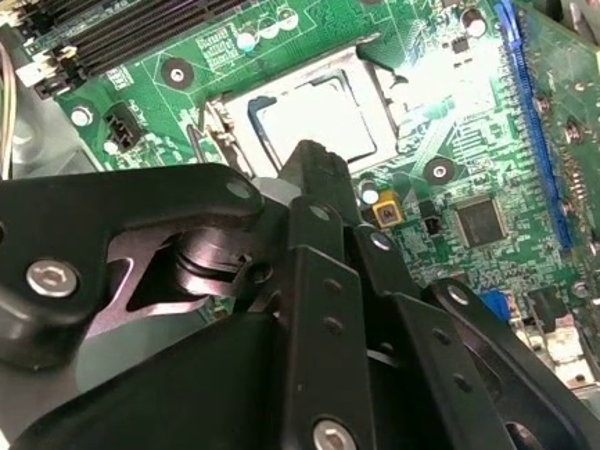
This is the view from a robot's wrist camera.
Q1. Depth of the point at (513,389) from the viewer?
(A) 7 cm (B) 10 cm (C) 5 cm
A1. B

Q2. When you look at this photo, can you tell me which of the two, the point at (570,27) or the point at (560,369), is positioned farther away from the camera that took it?
(A) the point at (560,369) (B) the point at (570,27)
A2. A

Q3. Give me the range from the camera to the point at (168,301).
(A) 6 cm (B) 11 cm
A3. B

Q4. Give me the range from the camera to the point at (560,281).
(A) 59 cm (B) 38 cm (C) 24 cm (D) 16 cm
A4. C

Q5. So how far is the point at (168,301) from the point at (570,27)?
(A) 21 cm (B) 7 cm (C) 36 cm (D) 12 cm
A5. D

Q6. the depth at the point at (269,387)?
(A) 14 cm (B) 8 cm
A6. B

Q7. Less than 10 cm from the camera: is that where the point at (340,4) is?
(A) No (B) Yes
A7. A

